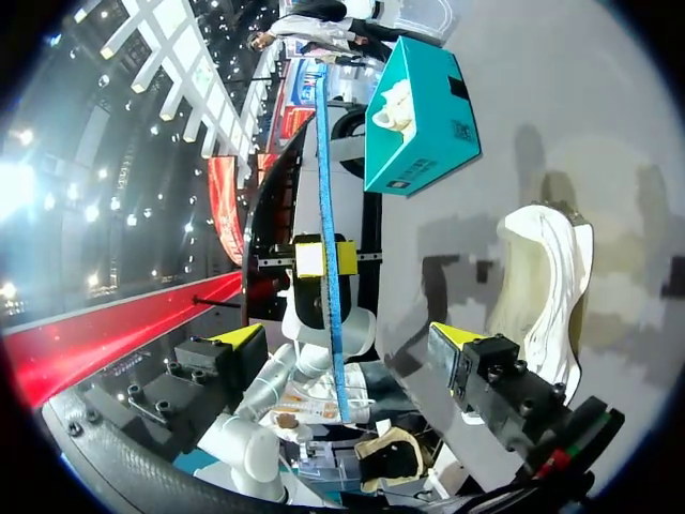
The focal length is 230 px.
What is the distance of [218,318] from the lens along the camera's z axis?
5.664 m

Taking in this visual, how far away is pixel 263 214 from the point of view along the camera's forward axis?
256.8 centimetres

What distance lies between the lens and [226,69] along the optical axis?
4.931 metres

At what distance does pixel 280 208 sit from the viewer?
2.630 meters

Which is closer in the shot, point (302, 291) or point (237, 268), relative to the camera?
point (302, 291)

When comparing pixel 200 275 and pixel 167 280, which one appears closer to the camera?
pixel 167 280

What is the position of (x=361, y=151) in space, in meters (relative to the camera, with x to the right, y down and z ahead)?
(0.054, -0.369, 0.830)

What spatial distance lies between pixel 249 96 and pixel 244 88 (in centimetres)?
42.7

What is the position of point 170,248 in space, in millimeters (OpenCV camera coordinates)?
(-4716, 68, 4724)

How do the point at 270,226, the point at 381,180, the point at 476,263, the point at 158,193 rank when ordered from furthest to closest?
the point at 158,193, the point at 270,226, the point at 381,180, the point at 476,263

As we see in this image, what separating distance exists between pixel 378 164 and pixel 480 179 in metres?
0.390

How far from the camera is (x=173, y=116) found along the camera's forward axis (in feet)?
12.917

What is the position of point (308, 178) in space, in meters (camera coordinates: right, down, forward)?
(-0.461, -0.814, 2.606)

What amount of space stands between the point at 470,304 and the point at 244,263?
2.627m

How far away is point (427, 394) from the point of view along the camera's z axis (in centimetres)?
46.2

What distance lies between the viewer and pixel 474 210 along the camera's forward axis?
374mm

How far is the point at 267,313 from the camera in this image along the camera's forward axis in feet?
8.476

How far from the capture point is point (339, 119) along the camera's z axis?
262.0 centimetres

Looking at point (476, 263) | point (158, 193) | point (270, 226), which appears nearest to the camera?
point (476, 263)

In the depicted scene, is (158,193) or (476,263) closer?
(476,263)

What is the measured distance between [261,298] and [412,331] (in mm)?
2368

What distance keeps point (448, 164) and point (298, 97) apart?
7.381m

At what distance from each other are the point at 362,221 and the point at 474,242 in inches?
93.22
